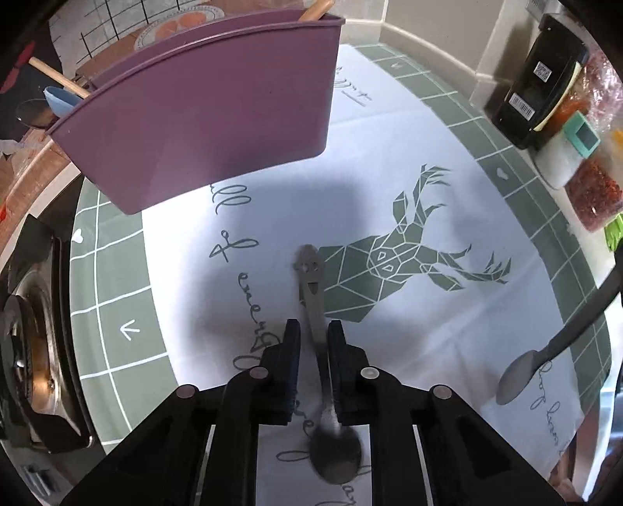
Between the spot at pixel (347,380) and the spot at pixel (344,462), the one lying at greater depth is the spot at pixel (344,462).
From the viewpoint of this photo, the spot at pixel (172,217) is 0.153 meters away.
Comparing the spot at pixel (261,216) with the spot at pixel (356,109), the object at greater depth is the spot at pixel (356,109).
Going straight from the spot at pixel (356,109) to the spot at pixel (400,102) covers 0.057 meters.
The range from the camera to the spot at pixel (466,326) is 0.129 meters.
By my estimate, the spot at pixel (400,102) is 0.203 meters from the camera.
